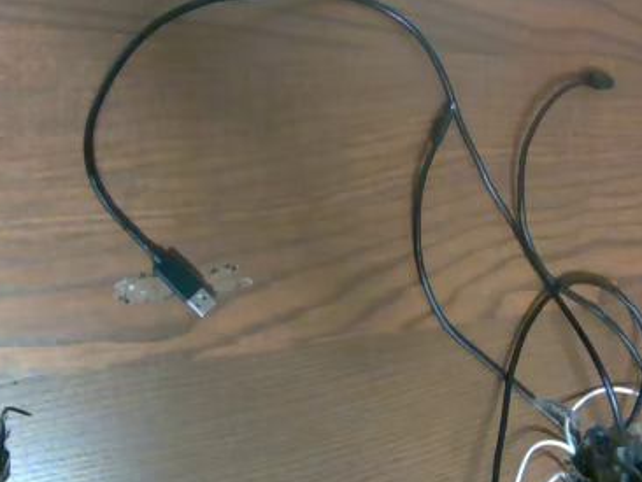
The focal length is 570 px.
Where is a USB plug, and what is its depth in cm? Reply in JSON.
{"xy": [172, 267], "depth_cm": 33.2}
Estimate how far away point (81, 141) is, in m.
0.319
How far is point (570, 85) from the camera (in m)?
0.440
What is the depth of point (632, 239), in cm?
46.5
